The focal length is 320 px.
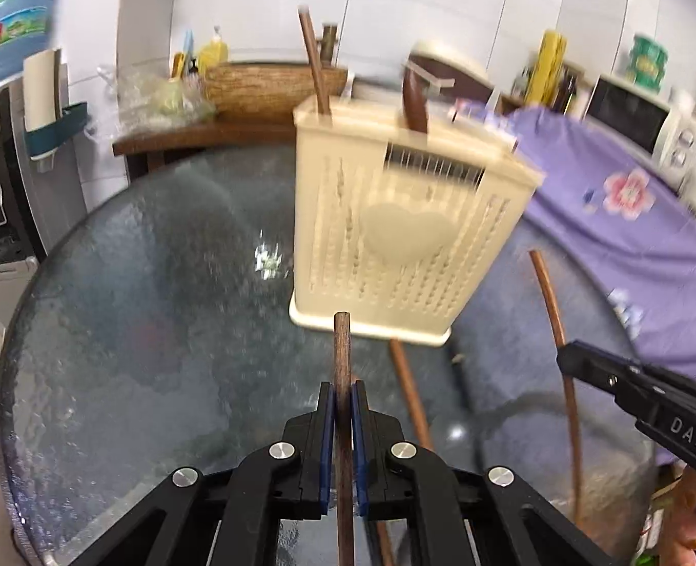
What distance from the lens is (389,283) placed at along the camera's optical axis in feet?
0.695

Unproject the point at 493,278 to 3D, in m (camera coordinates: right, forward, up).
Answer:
(0.168, 0.338, 0.008)

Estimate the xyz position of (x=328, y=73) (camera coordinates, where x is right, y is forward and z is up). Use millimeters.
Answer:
(-45, 634, 505)

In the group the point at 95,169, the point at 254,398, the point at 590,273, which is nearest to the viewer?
the point at 254,398

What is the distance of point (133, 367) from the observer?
187 millimetres

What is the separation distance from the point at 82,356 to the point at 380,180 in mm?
254

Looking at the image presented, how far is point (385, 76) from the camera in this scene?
971 mm

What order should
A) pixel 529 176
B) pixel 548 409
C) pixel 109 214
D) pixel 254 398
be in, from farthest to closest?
pixel 109 214
pixel 548 409
pixel 254 398
pixel 529 176

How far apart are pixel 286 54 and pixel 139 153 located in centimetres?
59.4

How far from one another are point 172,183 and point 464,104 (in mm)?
823

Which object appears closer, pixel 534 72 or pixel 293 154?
pixel 293 154

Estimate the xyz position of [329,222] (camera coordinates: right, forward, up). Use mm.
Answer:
(-11, 181, 35)

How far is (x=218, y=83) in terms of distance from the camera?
59.4 centimetres

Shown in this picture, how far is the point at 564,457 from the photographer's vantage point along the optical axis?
0.182 m

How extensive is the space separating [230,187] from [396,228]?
0.306m

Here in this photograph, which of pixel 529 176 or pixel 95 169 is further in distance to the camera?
pixel 95 169

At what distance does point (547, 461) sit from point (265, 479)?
0.228 m

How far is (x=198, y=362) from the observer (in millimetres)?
203

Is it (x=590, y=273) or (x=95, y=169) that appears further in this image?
(x=95, y=169)

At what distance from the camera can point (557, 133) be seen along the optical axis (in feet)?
2.565

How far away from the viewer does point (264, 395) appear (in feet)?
0.639

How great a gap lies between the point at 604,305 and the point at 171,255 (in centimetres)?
57.1

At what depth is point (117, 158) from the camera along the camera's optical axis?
615mm
